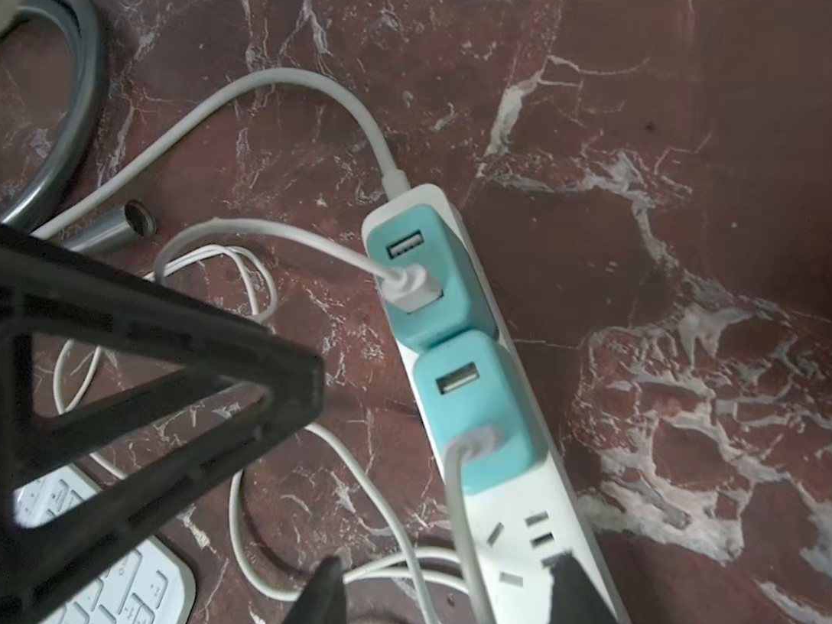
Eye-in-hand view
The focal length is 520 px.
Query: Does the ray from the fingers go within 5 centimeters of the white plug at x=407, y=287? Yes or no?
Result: Yes.
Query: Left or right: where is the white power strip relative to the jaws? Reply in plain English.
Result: Right, as far as I can tell.
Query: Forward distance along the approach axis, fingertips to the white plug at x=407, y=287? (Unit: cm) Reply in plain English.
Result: Something like 7 centimeters.
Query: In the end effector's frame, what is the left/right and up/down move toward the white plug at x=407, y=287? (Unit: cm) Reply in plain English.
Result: You'd move 1 centimeter to the left and 2 centimeters up.
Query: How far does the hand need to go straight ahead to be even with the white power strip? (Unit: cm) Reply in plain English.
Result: Close to 6 centimeters.
